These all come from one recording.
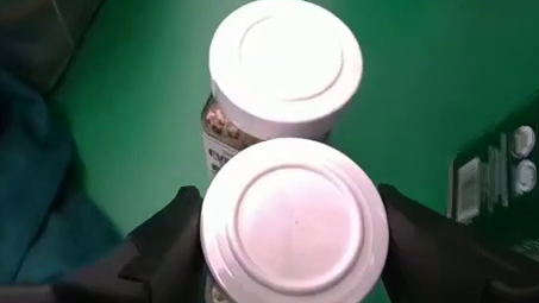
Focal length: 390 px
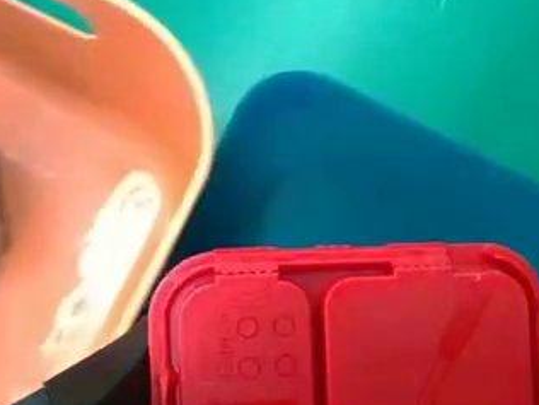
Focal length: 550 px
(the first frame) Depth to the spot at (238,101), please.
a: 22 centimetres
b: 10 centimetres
b
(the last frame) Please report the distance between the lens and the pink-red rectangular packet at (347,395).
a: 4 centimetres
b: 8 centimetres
b
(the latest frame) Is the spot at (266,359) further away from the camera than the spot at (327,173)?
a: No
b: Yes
a
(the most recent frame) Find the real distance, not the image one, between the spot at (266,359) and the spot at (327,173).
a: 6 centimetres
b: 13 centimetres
b
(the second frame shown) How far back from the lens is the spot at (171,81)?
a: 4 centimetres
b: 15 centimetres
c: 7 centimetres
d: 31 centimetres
b
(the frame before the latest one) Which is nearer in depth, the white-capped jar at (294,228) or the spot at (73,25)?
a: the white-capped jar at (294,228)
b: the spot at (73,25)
a
